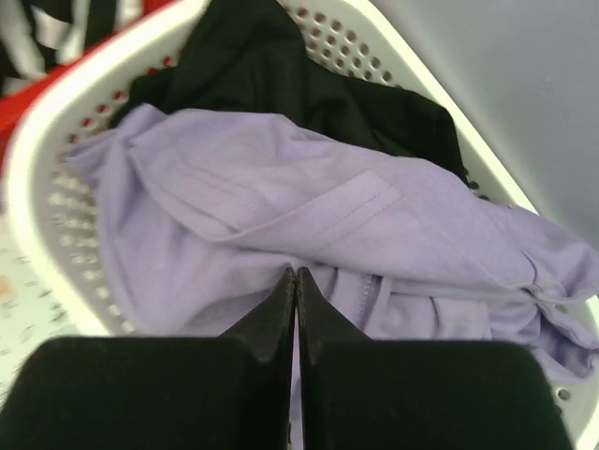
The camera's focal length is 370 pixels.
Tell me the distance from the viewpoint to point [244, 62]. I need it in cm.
22.8 centimeters

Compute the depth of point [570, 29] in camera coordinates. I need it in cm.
16.5 centimeters

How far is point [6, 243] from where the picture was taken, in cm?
25.2 centimeters

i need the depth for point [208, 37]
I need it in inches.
8.3 inches

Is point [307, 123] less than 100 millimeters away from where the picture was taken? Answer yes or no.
No

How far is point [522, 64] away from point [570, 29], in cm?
2.7 centimeters

